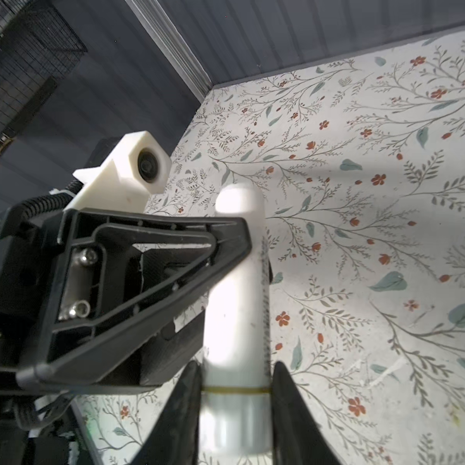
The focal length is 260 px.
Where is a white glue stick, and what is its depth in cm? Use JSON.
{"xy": [236, 431], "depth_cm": 7.8}
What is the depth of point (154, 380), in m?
0.121
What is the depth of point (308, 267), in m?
0.324
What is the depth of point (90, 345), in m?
0.086
